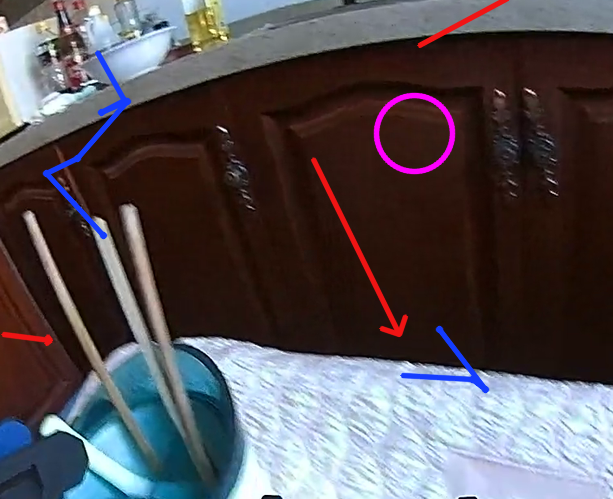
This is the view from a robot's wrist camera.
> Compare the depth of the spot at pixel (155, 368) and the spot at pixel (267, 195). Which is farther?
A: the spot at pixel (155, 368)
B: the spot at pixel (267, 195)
B
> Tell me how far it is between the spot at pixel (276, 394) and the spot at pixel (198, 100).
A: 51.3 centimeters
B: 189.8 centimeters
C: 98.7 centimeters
A
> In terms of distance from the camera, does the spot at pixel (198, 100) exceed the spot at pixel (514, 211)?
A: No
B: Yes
B
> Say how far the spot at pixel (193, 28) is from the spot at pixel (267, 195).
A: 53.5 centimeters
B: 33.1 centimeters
A
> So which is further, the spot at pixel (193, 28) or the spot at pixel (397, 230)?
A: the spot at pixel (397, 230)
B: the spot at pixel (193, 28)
B
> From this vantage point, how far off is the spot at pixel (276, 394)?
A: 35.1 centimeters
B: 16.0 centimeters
A
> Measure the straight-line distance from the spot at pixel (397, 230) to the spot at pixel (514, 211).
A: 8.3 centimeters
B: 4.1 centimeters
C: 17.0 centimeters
C
